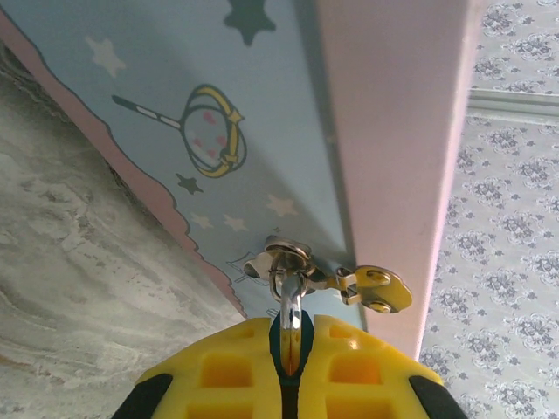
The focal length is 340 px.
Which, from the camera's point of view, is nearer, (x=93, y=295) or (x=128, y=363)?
(x=93, y=295)

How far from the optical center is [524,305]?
57.3 cm

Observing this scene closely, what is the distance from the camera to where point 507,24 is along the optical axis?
53.4 centimetres

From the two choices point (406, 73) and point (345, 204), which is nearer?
point (406, 73)

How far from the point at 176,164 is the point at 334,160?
38mm

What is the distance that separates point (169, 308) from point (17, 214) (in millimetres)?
75

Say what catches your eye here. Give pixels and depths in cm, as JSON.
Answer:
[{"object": "gold hasp plate", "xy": [377, 289], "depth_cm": 9.0}]

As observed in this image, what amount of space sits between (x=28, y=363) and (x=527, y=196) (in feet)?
2.513

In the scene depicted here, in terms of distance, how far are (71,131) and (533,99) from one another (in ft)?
2.658

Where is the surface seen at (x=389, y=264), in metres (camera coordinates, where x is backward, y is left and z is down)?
(-0.082, -0.027, 0.013)

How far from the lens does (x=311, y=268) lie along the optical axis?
8.9 cm

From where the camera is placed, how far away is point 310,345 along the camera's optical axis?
0.075 meters

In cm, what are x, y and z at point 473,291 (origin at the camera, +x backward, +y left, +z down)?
(-60.7, -35.1, 14.7)

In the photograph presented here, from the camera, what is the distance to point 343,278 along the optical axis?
3.41 inches

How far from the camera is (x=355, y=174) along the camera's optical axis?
0.064m

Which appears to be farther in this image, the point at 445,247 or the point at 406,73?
the point at 445,247

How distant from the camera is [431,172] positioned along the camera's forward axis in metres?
0.059

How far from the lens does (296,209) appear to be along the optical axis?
7.7 centimetres
